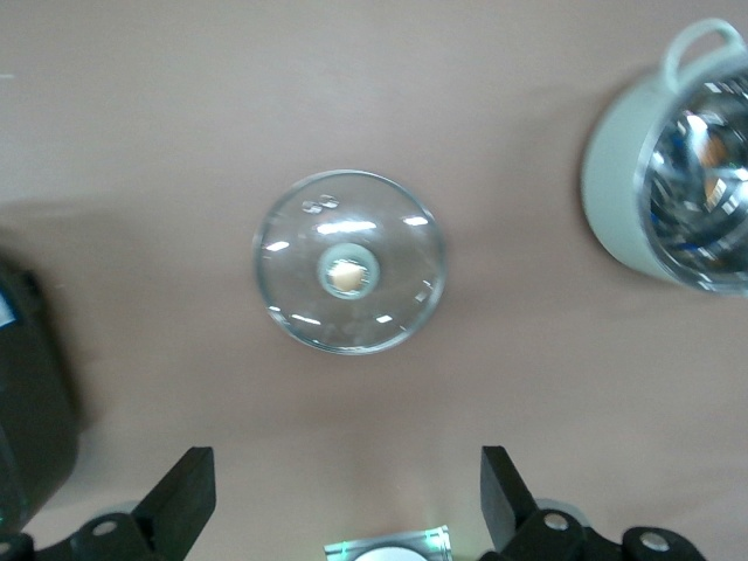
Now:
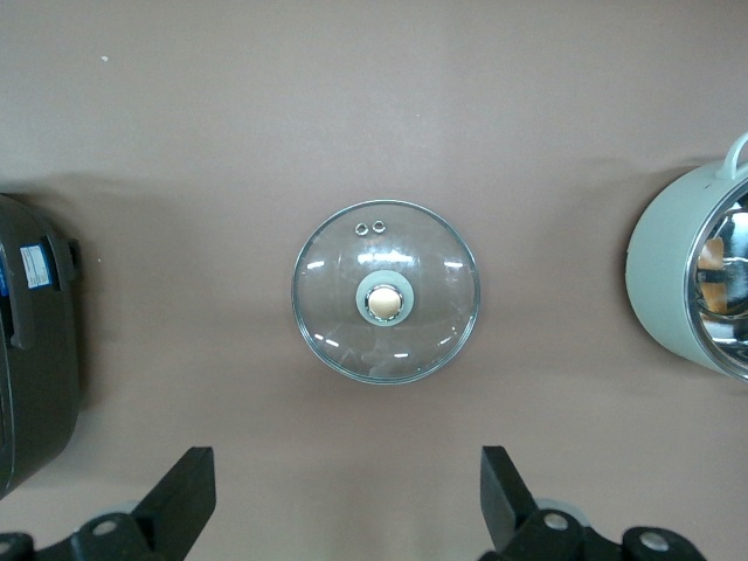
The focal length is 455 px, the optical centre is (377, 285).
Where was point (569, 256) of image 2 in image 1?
[525, 193]
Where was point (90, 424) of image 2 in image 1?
[94, 441]
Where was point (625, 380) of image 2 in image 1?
[599, 304]
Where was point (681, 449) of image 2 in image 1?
[661, 358]
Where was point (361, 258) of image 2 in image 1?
[317, 236]
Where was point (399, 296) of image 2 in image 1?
[361, 268]
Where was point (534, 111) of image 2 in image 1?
[465, 50]
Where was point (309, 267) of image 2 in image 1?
[268, 253]
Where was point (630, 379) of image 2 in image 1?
[603, 302]
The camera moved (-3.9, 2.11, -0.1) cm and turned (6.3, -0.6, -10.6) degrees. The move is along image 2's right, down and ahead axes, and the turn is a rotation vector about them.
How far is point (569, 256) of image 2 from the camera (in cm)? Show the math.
Same point in image 1: (525, 193)
Lens distortion: small
Without the rotation = (525, 193) rotated by (-6.3, 0.6, 10.6) degrees = (538, 272)
Disparity in x = 538 − 569 = -31 px
Pixels from centre = 538 − 377 = 161 px
Depth = (focal length × move right − pixels from centre × move ahead) / disparity = (455 × (-3.9) − 161 × (-0.1)) / (-31) = (-1774.5 − (-16.1)) / (-31) = -1758.4 / (-31) = 56.7 cm
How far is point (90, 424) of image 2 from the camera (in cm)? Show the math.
Same point in image 1: (94, 441)
Lens distortion: small
Without the rotation = (94, 441) rotated by (-6.3, 0.6, 10.6) degrees = (61, 440)
Disparity in x = 61 − 90 = -29 px
Pixels from centre = 61 − 377 = -316 px
Depth = (focal length × move right − pixels from centre × move ahead) / disparity = (455 × (-3.9) − (-316) × (-0.1)) / (-29) = (-1774.5 − 31.6) / (-29) = -1806.1 / (-29) = 62.3 cm
